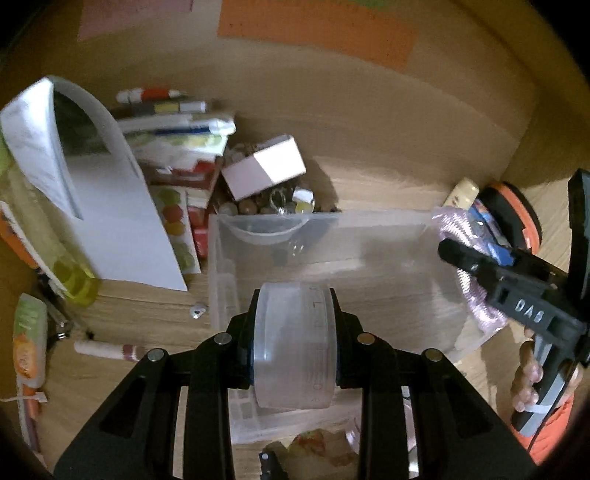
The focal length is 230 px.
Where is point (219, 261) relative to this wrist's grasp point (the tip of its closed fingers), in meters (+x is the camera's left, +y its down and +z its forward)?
(0.057, -0.020, 0.033)

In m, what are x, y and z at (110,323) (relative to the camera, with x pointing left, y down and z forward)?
(0.191, 0.084, 0.165)

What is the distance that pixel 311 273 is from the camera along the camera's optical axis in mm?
248

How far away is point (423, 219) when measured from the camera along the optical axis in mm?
238

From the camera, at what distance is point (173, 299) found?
0.658ft

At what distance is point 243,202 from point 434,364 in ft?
0.640

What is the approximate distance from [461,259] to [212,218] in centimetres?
19.1

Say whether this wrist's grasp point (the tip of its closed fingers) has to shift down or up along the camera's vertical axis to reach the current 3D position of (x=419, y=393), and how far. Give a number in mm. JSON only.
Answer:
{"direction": "down", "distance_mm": 18}

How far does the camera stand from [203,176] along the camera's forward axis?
0.148 meters

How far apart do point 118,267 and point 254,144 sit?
0.639 ft

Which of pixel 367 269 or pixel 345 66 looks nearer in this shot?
pixel 345 66

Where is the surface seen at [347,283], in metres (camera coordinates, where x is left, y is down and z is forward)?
(-0.057, 0.046, 0.247)

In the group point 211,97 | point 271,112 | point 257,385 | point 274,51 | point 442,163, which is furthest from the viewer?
point 442,163

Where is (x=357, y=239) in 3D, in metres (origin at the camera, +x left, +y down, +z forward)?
(-0.066, -0.002, 0.241)

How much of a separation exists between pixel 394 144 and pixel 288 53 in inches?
7.03

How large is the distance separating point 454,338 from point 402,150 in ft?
0.848

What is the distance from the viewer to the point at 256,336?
0.252 ft

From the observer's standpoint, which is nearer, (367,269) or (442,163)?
(367,269)

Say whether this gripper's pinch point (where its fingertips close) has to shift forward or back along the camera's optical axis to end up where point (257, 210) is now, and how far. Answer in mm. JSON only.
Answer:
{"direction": "forward", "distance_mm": 83}

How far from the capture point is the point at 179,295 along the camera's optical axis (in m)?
0.205

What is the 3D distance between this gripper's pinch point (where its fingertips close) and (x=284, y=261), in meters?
0.118

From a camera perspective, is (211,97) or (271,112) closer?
(211,97)

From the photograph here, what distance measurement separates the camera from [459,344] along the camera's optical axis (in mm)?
210

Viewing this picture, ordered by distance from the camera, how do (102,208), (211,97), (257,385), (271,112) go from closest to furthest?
(257,385) < (102,208) < (211,97) < (271,112)

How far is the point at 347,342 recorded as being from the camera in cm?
8.0

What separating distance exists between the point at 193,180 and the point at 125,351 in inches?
6.38

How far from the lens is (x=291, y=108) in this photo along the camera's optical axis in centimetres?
21.8
